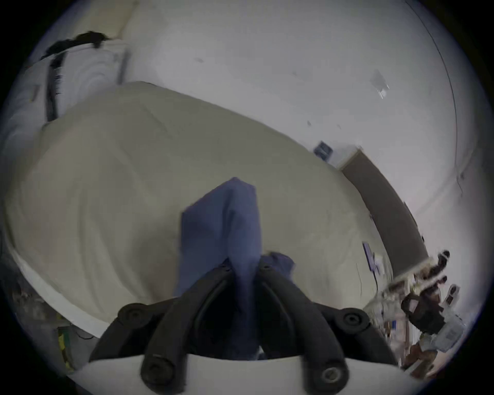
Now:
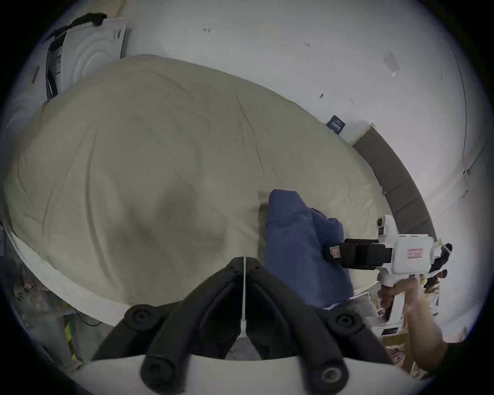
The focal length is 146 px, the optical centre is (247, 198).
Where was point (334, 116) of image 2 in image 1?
[321, 142]
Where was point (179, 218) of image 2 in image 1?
[145, 262]
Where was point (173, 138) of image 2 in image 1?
[145, 189]
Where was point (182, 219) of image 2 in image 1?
[147, 263]
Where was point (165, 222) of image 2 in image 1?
[135, 264]
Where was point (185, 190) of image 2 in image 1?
[151, 238]
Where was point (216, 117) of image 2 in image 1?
[188, 162]
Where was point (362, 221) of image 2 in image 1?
[342, 253]
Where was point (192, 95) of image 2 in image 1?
[170, 137]
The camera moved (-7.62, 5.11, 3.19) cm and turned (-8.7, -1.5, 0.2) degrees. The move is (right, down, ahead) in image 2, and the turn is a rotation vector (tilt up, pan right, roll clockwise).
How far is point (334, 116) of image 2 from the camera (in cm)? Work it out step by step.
Match in image 1: (321, 142)
Lens distortion: too large to triangulate
Estimated depth ≈ 101.5 cm
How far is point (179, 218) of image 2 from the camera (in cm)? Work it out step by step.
Match in image 1: (145, 262)
Lens distortion: too large to triangulate
Estimated depth ≈ 17.7 cm
